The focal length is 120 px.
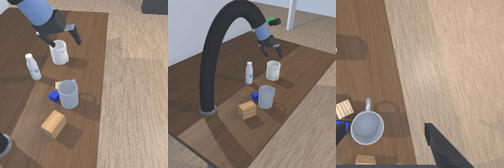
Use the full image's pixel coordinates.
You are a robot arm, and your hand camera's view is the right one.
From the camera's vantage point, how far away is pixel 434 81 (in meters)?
1.269

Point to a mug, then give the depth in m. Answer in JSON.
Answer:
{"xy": [367, 126], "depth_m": 0.380}

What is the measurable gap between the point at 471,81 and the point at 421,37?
2.407ft

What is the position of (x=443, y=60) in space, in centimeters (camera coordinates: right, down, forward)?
(23.5, -24.4, 137.0)

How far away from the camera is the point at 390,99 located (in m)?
0.434

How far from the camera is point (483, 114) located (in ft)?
4.834

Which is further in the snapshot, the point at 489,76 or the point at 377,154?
the point at 489,76

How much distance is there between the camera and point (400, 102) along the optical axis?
0.449 m

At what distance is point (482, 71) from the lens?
159.8 centimetres

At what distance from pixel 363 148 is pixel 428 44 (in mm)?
1163

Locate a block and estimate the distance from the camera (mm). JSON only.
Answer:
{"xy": [343, 109], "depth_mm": 326}

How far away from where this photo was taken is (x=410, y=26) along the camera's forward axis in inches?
49.90

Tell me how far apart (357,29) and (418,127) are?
91.7cm

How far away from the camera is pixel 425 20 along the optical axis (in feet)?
4.502

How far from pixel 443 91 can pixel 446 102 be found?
110 mm

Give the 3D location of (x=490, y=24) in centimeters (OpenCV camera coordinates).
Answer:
(93.1, -79.9, 184.7)

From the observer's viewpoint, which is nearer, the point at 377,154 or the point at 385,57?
the point at 377,154

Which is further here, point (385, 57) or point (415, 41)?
point (415, 41)

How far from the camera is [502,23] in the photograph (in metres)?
1.983
